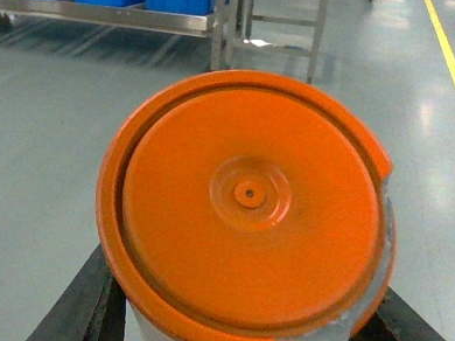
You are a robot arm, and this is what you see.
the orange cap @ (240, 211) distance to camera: 0.066 metres
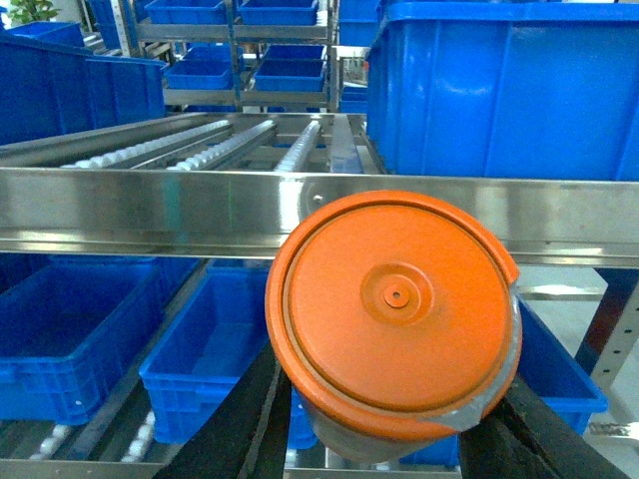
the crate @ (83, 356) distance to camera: 0.736 metres
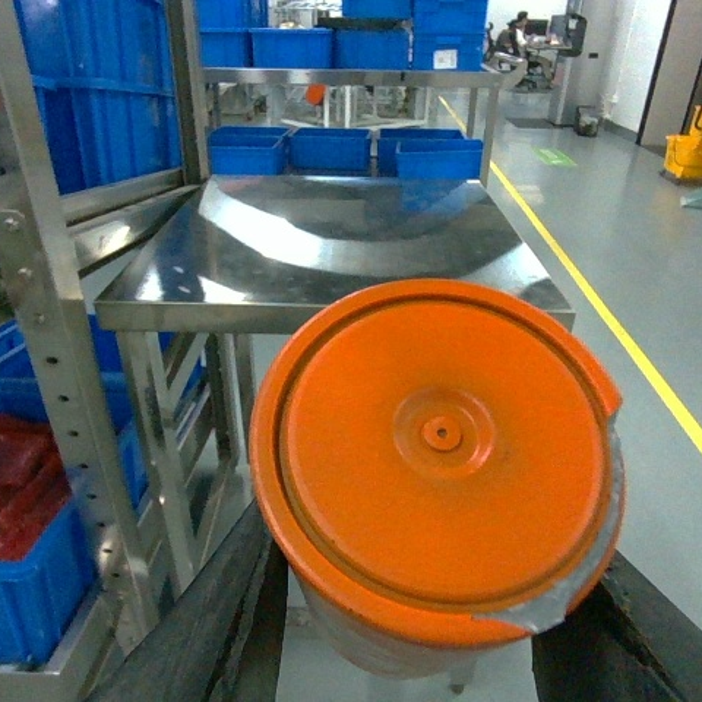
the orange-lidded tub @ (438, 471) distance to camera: 0.066 metres
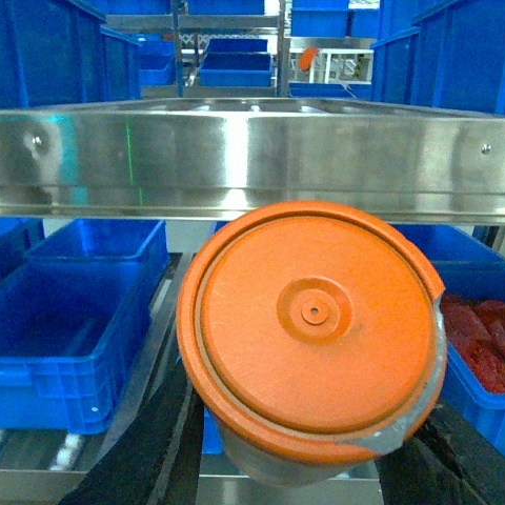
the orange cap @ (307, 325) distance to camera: 0.067 metres
